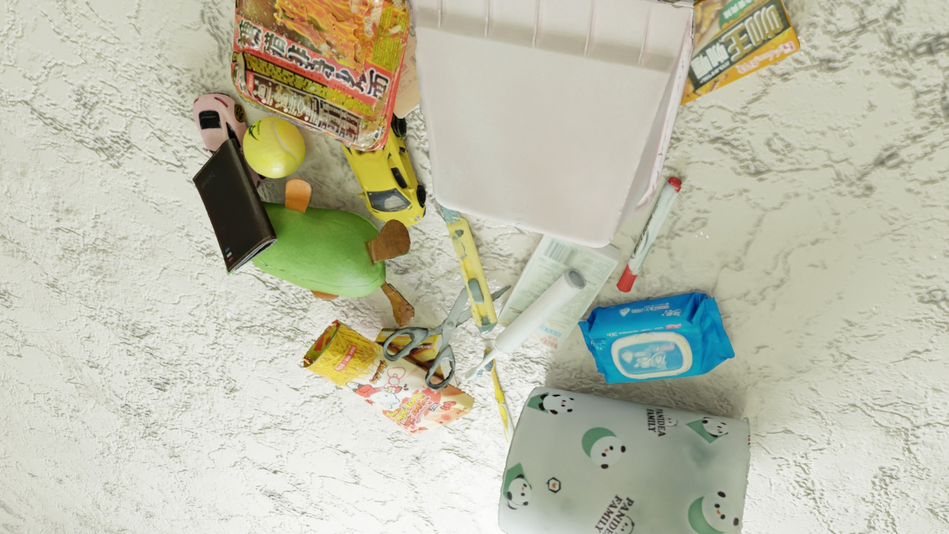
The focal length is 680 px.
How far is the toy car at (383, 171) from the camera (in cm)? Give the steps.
Edge pixels: (395, 116), (410, 226)
Actual size parallel to the image plane ~ 11.9 cm
Size in pixels = sqrt((410 - 395)**2 + (226 - 116)**2) = 111 px
Distance = focal length * actual size / size in pixels = 680 * 11.9 / 111 = 72.9 cm
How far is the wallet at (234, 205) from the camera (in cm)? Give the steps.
Edge pixels: (214, 152), (255, 256)
Actual size parallel to the image plane ~ 12.5 cm
Size in pixels = sqrt((255 - 214)**2 + (256 - 152)**2) = 112 px
Distance = focal length * actual size / size in pixels = 680 * 12.5 / 112 = 75.9 cm
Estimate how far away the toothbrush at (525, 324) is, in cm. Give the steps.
Edge pixels: (468, 379), (580, 273)
Actual size parallel to the image plane ~ 18.0 cm
Size in pixels = sqrt((580 - 468)**2 + (379 - 273)**2) = 154 px
Distance = focal length * actual size / size in pixels = 680 * 18.0 / 154 = 79.5 cm
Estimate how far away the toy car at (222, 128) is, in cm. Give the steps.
Edge pixels: (223, 94), (257, 185)
Actual size parallel to the image plane ~ 11.0 cm
Size in pixels = sqrt((257 - 223)**2 + (185 - 94)**2) = 97 px
Distance = focal length * actual size / size in pixels = 680 * 11.0 / 97 = 77.1 cm
